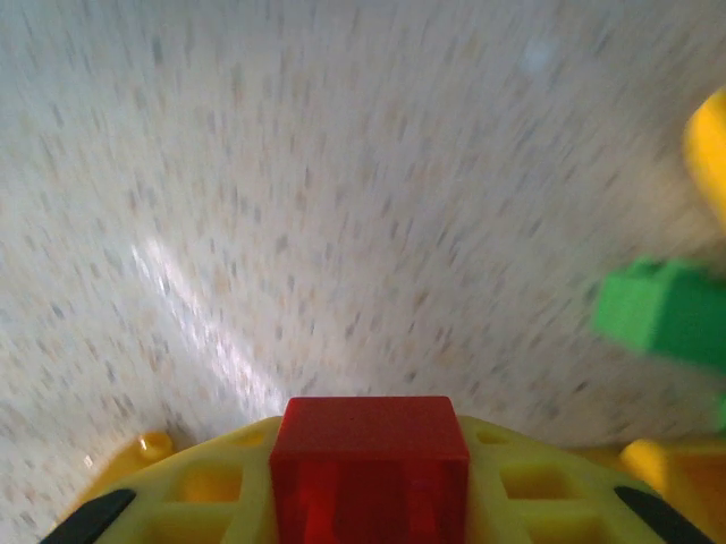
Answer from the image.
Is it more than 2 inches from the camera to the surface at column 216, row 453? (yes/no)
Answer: Yes.
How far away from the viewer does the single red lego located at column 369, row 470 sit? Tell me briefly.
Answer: Estimated at 2.7 inches.
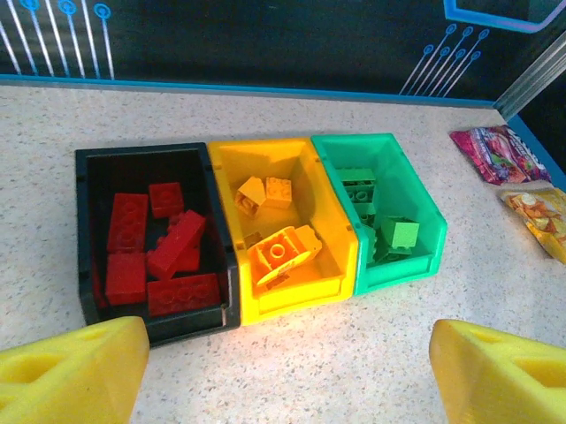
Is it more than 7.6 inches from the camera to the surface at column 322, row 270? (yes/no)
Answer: Yes.
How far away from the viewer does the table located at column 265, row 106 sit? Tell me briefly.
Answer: Estimated at 20.8 inches.
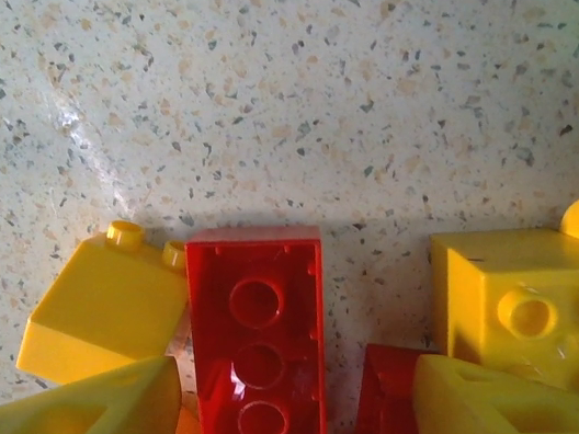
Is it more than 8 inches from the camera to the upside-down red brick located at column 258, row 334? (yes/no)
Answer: No.
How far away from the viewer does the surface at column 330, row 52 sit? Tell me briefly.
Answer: Estimated at 4.4 inches.
